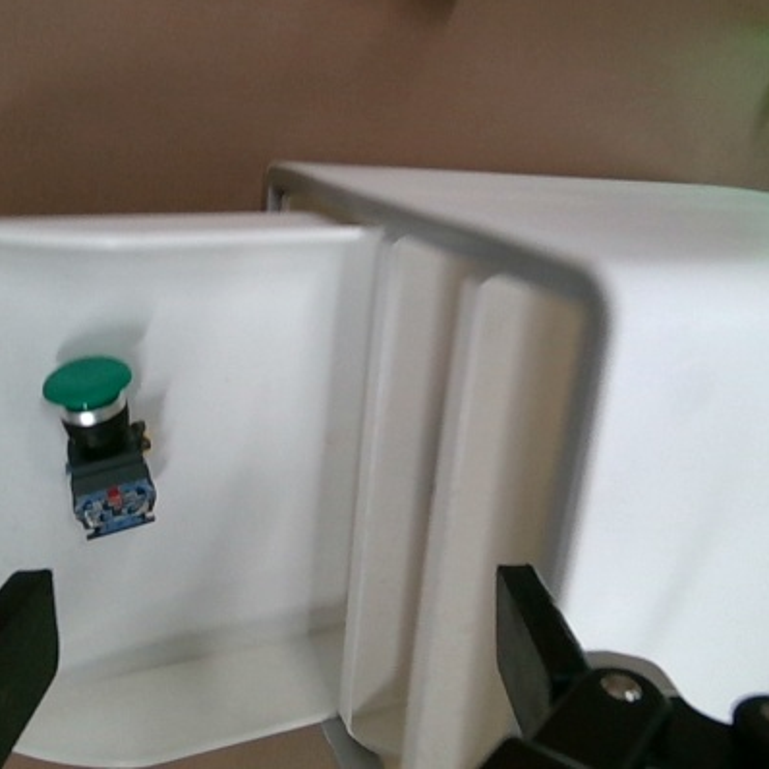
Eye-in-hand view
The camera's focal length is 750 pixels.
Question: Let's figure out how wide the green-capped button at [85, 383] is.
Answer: ~3.5 centimetres

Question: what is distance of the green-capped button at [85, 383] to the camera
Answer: ~32.4 centimetres

